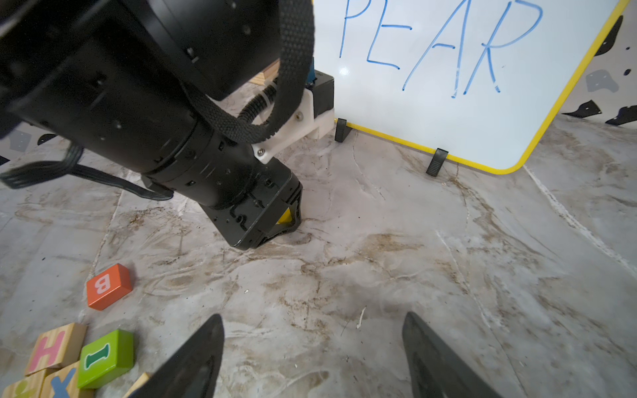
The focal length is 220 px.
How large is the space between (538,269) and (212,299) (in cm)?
30.9

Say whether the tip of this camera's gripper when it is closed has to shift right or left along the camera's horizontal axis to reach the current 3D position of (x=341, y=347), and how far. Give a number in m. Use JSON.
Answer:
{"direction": "right", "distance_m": 0.022}

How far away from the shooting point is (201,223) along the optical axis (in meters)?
0.27

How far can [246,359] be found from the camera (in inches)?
7.30

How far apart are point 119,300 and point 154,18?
0.26 metres

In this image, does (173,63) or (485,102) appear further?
(485,102)

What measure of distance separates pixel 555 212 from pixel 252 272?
0.33m

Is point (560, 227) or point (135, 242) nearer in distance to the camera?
point (560, 227)

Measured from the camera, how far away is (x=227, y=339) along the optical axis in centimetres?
19.6

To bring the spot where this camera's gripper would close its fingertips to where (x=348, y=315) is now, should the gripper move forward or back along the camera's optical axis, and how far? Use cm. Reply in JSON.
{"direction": "forward", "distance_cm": 10.2}

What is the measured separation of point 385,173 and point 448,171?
0.08 metres

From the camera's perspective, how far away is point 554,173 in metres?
0.27

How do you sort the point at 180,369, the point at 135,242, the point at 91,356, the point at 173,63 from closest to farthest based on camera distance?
the point at 180,369 → the point at 173,63 → the point at 91,356 → the point at 135,242

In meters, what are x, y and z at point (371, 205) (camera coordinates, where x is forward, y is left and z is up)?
(0.266, -0.068, -0.009)

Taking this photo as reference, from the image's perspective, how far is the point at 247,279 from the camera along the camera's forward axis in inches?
8.87

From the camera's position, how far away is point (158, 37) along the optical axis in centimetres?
8.1

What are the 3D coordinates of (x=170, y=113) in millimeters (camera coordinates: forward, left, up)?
(107, 69, 38)

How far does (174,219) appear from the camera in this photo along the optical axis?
279 mm

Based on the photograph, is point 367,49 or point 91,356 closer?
point 91,356

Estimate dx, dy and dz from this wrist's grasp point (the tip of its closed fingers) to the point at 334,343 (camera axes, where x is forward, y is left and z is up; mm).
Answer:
(92, -17, -63)

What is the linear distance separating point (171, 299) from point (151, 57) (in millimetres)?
206

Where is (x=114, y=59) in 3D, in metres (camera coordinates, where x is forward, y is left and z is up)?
(0.086, 0.077, 0.050)

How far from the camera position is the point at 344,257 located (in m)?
0.23

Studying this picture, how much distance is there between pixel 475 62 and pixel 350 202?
0.19 meters

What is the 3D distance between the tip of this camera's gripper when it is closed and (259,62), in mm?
109

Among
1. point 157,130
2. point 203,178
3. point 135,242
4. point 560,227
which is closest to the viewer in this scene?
point 157,130

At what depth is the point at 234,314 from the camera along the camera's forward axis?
0.679ft
